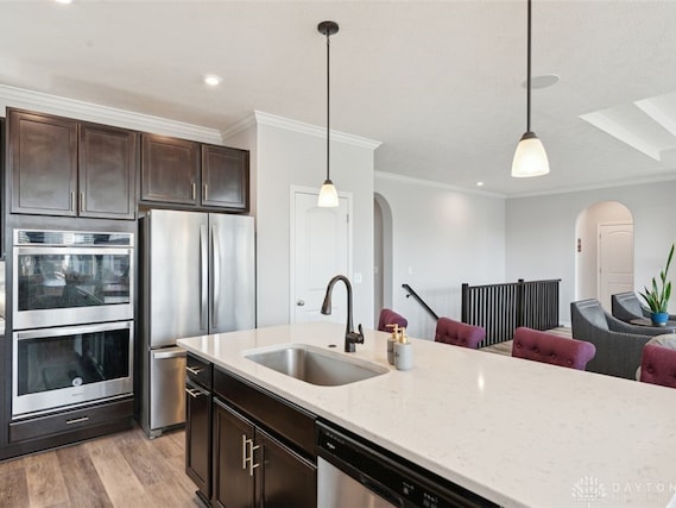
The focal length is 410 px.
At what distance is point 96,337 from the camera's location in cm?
309

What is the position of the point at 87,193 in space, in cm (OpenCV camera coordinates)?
(-193, -47, 306)

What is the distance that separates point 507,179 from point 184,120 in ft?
17.3

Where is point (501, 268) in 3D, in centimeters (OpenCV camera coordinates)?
(346, 30, 875)

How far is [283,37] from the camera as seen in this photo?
95.0 inches

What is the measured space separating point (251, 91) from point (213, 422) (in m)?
2.42

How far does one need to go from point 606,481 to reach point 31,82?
4.01 metres

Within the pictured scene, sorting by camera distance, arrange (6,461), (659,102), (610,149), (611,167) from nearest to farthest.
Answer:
1. (6,461)
2. (659,102)
3. (610,149)
4. (611,167)

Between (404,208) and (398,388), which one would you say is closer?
(398,388)

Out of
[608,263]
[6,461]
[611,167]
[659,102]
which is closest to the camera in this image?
[6,461]

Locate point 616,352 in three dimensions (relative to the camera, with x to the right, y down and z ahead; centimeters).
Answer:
(271, 96, 408)

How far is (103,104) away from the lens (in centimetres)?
344

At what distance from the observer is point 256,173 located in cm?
380

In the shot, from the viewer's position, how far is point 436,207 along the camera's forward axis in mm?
7313

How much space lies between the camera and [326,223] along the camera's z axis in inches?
167

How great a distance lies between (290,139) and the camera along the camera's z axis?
398 centimetres

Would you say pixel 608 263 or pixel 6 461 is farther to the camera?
pixel 608 263

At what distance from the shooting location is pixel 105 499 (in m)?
2.36

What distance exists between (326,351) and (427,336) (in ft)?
17.2

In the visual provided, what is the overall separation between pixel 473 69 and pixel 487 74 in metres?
0.15

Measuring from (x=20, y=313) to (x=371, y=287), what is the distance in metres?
3.25

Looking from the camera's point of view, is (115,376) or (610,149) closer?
(115,376)

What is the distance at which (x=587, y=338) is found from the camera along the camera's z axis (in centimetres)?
434
